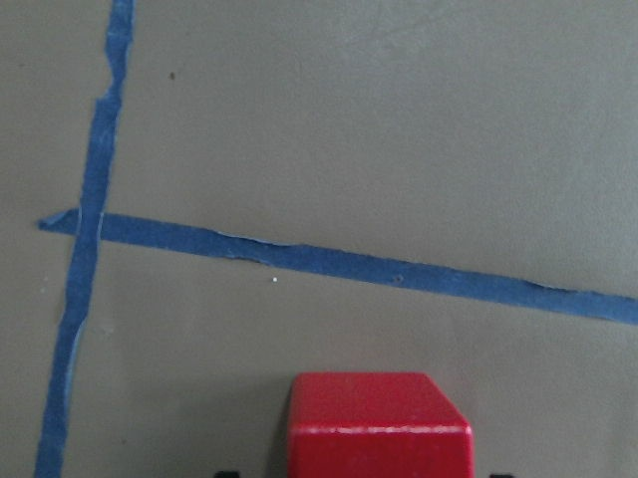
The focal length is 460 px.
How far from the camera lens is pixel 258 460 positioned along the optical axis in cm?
17.1

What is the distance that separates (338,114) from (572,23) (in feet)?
0.309

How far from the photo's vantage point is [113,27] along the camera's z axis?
0.168m

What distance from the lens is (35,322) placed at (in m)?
0.169

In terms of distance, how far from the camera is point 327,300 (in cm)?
17.1

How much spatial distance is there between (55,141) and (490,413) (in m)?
0.190

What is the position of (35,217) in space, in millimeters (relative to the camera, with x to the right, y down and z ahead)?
(-104, -7, 169)

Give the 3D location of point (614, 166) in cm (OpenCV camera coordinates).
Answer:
(11.0, -2.7, 17.2)

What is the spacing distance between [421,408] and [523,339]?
62mm

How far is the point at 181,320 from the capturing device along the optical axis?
0.557 feet

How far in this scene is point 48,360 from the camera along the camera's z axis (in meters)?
0.169

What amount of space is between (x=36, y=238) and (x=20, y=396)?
0.193ft

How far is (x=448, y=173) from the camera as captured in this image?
0.171m

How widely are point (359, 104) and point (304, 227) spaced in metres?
0.050

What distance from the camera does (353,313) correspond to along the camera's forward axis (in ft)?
0.560

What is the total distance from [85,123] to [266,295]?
0.300 feet

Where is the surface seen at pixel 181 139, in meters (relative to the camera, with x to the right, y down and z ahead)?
(-0.051, -0.036, 0.169)

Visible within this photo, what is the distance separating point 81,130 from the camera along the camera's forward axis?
169mm
